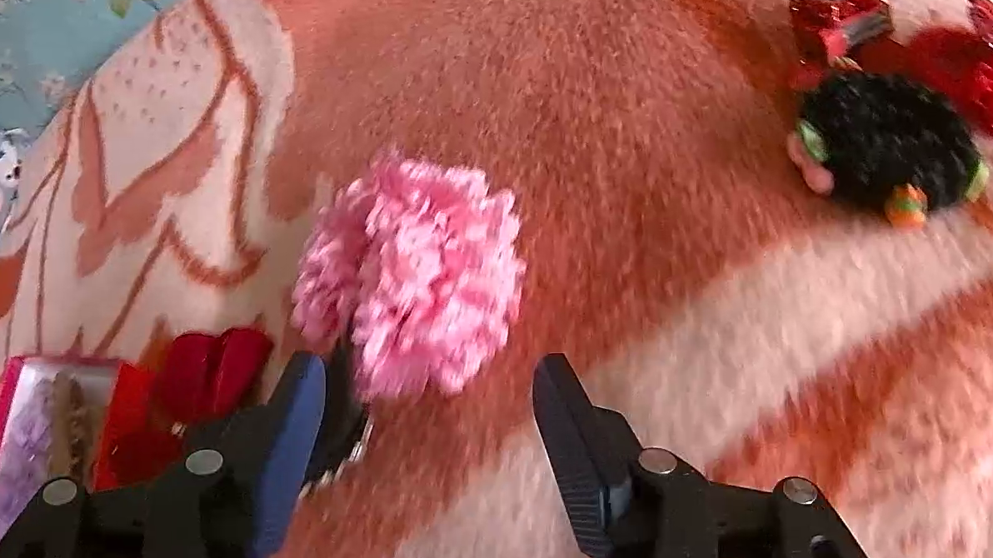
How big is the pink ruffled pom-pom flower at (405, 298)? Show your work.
Real size ≈ 8.1 cm
Opposite edges: (389, 398), (429, 161)
Size in the image = √((429 - 389)² + (398 - 161)²) = 240 px
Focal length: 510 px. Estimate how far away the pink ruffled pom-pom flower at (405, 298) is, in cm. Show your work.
Distance from the camera = focal length · real size / size in the image = 510 · 8.1 / 240 = 17.2 cm
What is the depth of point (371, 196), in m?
0.183
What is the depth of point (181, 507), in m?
0.063
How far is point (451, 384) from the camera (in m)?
0.162
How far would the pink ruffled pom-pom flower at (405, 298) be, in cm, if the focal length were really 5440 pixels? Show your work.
Distance from the camera = focal length · real size / size in the image = 5440 · 8.1 / 240 = 183.6 cm
